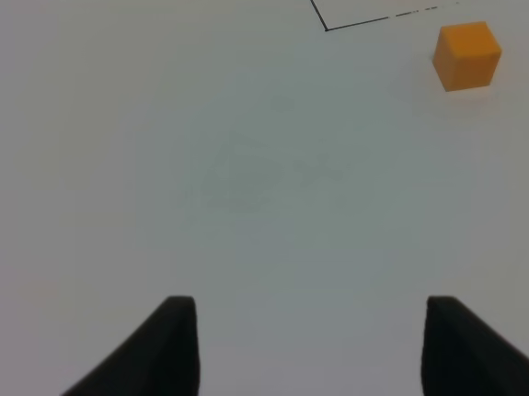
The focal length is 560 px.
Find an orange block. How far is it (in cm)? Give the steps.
Location: (466, 55)
Edge pixels: (434, 60), (500, 51)
Size in pixels = sqrt((500 - 434)^2 + (60 - 51)^2) = 67 px
Real size ≈ 5.5 cm
Distance = focal length * real size / size in pixels = 560 * 5.5 / 67 = 46.0 cm
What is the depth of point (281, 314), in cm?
34.0
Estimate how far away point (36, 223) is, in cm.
38.5
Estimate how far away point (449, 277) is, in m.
0.354
